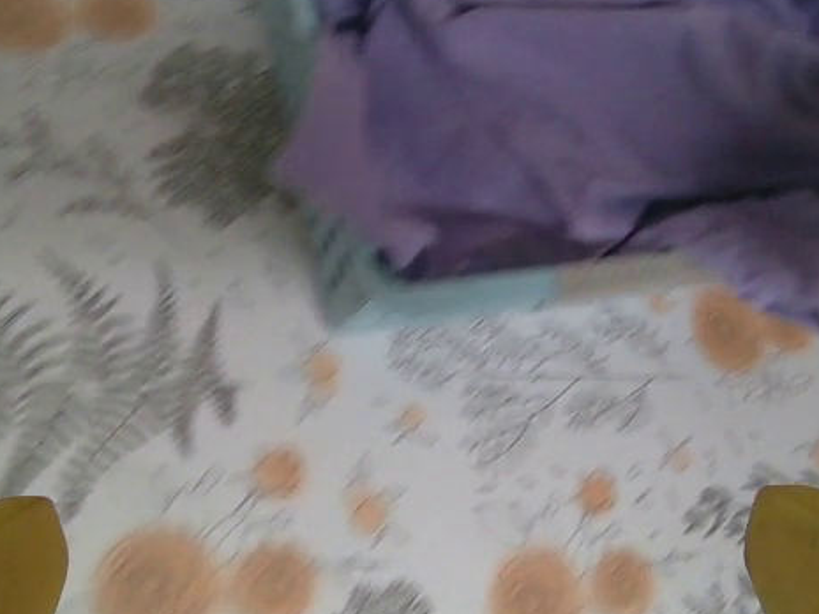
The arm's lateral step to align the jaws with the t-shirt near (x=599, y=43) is 3 inches to the right.
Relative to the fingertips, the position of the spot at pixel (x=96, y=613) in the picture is lower.
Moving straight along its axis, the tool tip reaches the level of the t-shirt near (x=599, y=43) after 8 inches.
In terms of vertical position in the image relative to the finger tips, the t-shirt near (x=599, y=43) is further up.
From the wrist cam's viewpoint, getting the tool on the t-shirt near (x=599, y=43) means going up.
